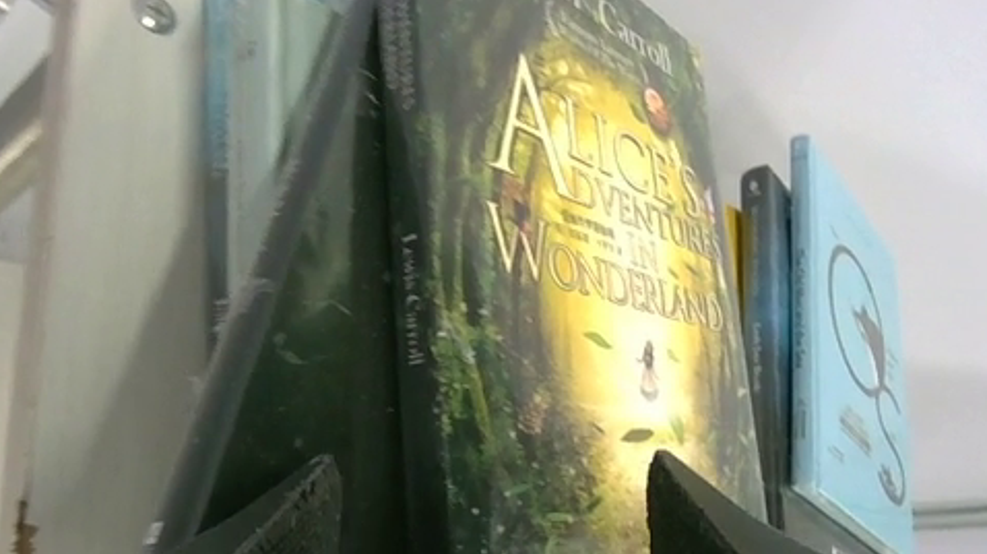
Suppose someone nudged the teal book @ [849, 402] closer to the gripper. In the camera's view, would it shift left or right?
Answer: Left.
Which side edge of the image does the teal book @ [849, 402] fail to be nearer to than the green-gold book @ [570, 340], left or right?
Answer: Left.
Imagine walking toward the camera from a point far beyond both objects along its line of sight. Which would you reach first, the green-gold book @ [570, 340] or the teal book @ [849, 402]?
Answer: The teal book.
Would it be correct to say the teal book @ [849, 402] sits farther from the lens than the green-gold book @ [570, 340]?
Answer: Yes.
